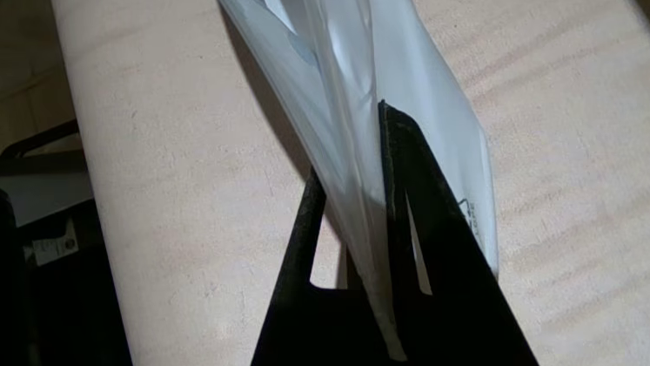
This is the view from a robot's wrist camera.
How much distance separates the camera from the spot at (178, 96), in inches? 7.9 inches
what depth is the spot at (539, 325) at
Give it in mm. 170 millimetres
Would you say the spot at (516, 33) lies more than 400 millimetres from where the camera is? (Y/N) N
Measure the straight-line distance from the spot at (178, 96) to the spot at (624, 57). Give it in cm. 15.4 centimetres
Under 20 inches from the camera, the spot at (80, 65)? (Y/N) Y
